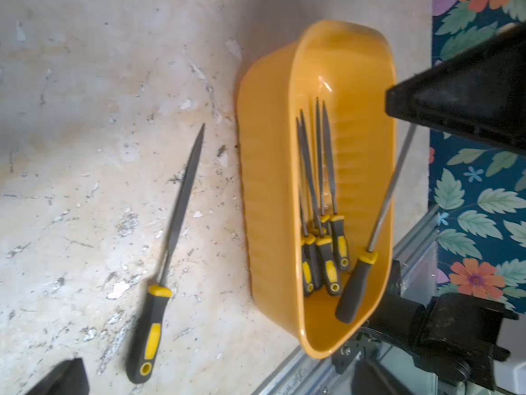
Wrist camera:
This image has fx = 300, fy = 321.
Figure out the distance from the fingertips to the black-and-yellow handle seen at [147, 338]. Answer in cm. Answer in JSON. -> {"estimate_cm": 12.6}
